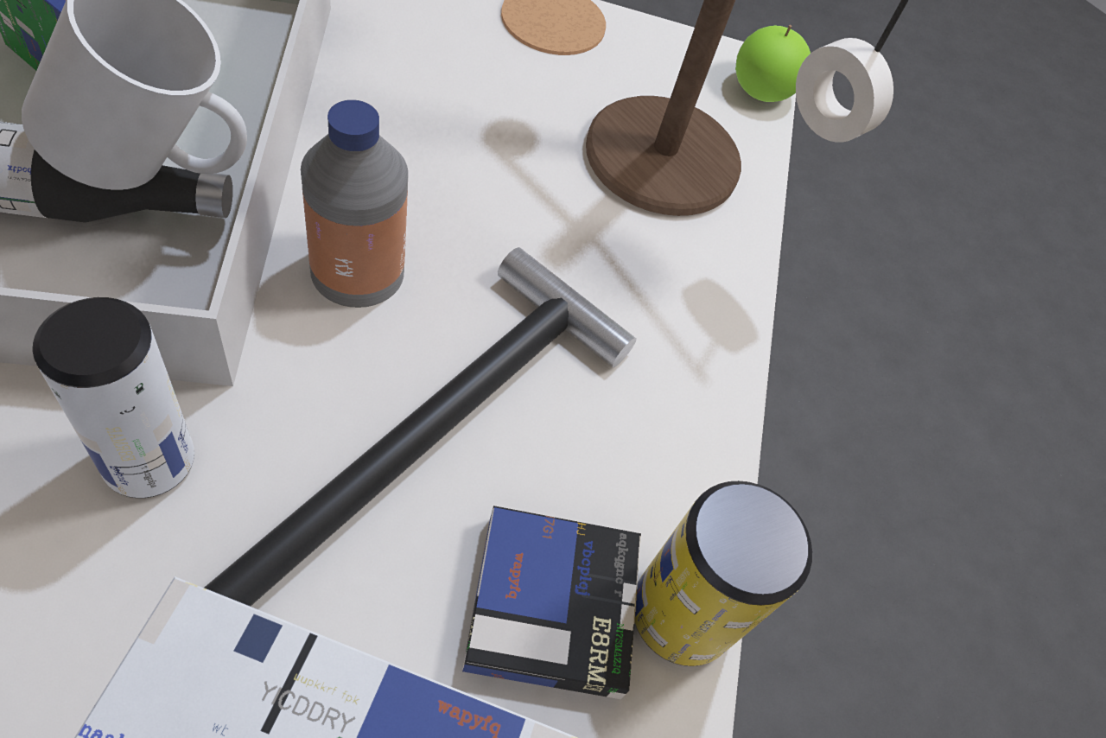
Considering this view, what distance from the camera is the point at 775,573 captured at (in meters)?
0.434

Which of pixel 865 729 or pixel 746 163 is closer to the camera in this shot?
pixel 746 163

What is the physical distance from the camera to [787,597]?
43.3 centimetres

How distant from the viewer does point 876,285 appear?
167.8cm

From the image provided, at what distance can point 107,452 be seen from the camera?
0.474 m

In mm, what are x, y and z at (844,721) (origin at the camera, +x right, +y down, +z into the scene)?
(401, 484, 1218)

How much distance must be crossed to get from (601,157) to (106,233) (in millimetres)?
378

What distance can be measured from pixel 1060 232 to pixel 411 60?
159.9 cm

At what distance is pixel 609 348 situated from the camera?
0.617m

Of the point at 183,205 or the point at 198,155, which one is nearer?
the point at 183,205

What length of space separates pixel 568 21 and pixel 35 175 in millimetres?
483

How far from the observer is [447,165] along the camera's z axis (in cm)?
71.5

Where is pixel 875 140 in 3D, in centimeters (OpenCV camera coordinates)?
(69.6, -49.3, 191.3)

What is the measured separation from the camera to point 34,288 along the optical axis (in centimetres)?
58.8

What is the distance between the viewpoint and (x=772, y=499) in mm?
457

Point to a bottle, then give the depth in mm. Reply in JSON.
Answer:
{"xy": [88, 203], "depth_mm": 590}

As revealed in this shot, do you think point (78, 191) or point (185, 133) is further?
point (185, 133)

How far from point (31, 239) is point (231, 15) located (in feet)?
0.913
